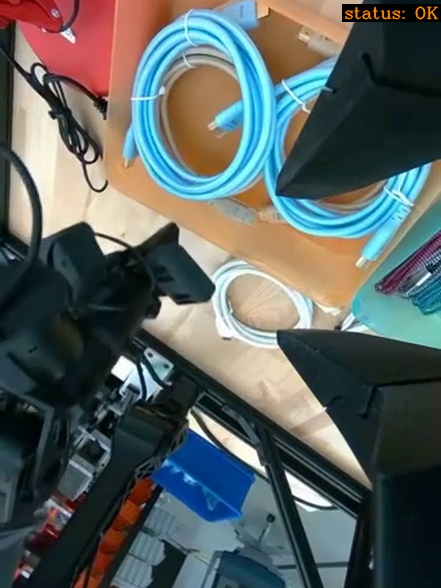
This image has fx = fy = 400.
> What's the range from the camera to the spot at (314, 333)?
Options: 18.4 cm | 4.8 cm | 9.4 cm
9.4 cm
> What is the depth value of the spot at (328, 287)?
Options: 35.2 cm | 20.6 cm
35.2 cm
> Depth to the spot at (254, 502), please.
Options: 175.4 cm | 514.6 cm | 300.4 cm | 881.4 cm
300.4 cm
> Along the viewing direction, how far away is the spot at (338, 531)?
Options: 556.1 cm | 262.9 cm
262.9 cm
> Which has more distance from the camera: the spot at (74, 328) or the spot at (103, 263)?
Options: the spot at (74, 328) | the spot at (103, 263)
the spot at (103, 263)
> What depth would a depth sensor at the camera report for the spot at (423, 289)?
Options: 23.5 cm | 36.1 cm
36.1 cm
